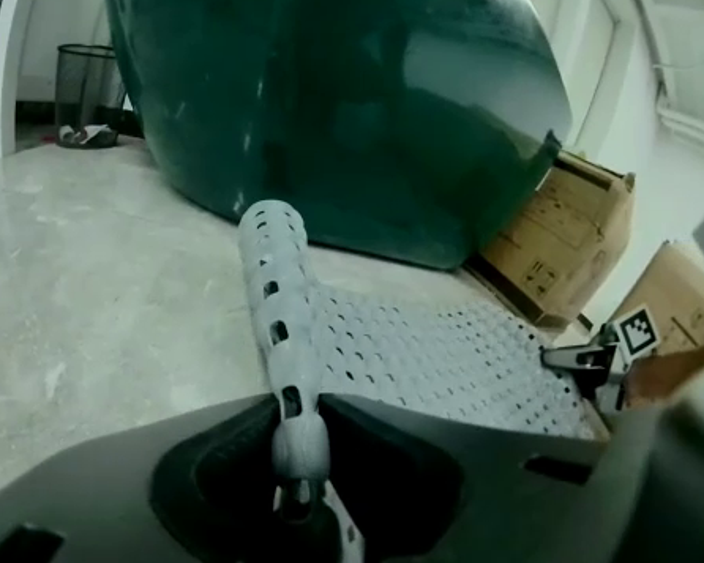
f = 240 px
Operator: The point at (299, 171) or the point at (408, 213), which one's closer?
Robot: The point at (299, 171).
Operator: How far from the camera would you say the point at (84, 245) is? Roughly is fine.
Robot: 15 cm.
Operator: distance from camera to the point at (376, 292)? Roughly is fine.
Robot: 39 cm.
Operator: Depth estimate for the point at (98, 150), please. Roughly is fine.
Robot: 34 cm.
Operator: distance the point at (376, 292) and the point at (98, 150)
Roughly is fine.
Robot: 75 cm.
